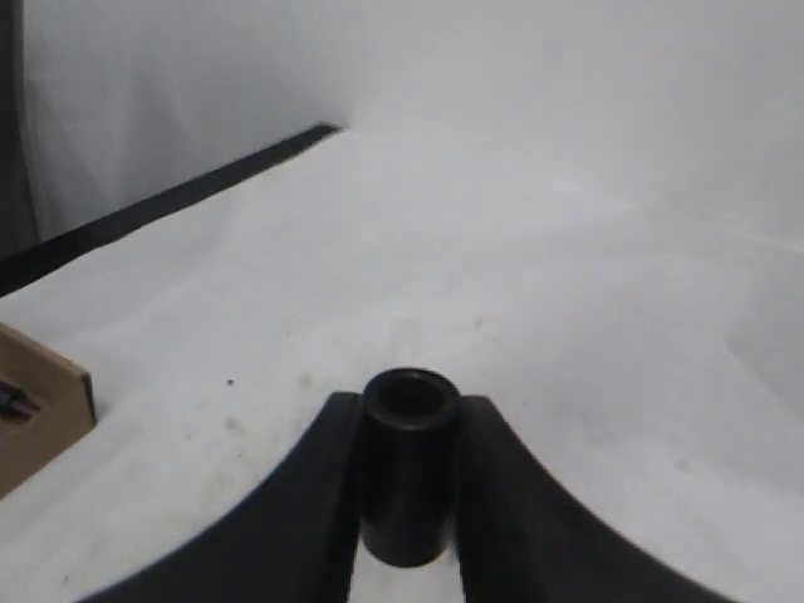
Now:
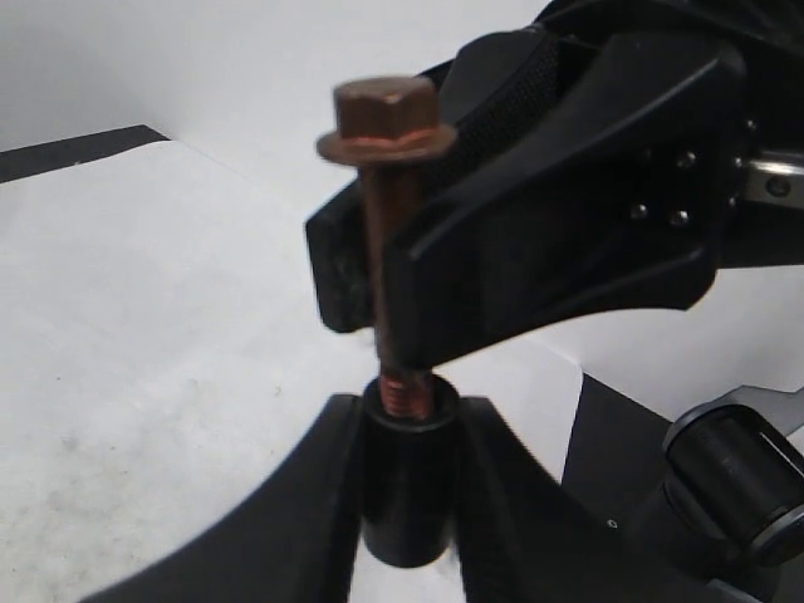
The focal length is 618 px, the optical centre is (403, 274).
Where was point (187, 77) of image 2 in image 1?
[350, 64]
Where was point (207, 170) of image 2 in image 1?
[384, 147]
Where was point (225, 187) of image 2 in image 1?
[402, 158]
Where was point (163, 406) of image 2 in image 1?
[378, 344]
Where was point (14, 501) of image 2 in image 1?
[269, 428]
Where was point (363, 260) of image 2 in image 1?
moved
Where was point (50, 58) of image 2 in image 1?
[240, 85]
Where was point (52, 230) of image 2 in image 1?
[264, 219]
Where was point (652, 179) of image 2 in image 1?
out of view
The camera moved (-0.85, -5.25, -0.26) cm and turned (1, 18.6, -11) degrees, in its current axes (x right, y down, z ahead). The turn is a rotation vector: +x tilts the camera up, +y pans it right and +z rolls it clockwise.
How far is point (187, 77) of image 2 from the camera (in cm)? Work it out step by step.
In image 1: (350, 64)
Lens distortion: small
Corrected for the turn = (350, 64) rotated by (-1, -18.6, 11) degrees = (182, 34)
Shift in y = 34 - 77 = -43 px
Pixels from centre = 34 - 274 = -240 px
Depth = (focal length · move down - pixels from centre · move ahead) / shift = (618 · (-5.25) - (-240) · (-0.26)) / (-43) = (-3244.5 - 62.4) / (-43) = -3306.9 / (-43) = 76.9 cm
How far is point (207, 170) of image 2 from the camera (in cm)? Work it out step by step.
In image 1: (384, 147)
Lens distortion: small
Corrected for the turn = (384, 147) rotated by (-1, -18.6, 11) degrees = (201, 130)
Shift in y = 130 - 170 = -40 px
Pixels from centre = 130 - 274 = -144 px
Depth = (focal length · move down - pixels from centre · move ahead) / shift = (618 · (-5.25) - (-144) · (-0.26)) / (-40) = (-3244.5 - 37.44) / (-40) = -3281.94 / (-40) = 82.0 cm
